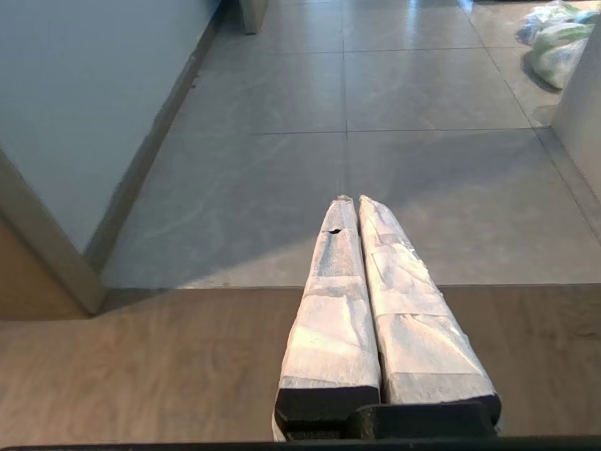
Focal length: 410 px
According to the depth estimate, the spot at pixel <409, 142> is 1254 mm from the camera.
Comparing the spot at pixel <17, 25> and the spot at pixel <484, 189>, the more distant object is the spot at pixel <484, 189>.
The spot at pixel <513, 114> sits 1329 mm from the camera.
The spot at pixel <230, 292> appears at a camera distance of 909 mm.
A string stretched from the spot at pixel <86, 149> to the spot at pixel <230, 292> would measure 462 mm.
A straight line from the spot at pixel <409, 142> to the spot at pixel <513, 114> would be 392 mm long.
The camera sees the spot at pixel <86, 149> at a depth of 948 mm.
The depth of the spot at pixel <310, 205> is 1085 mm.
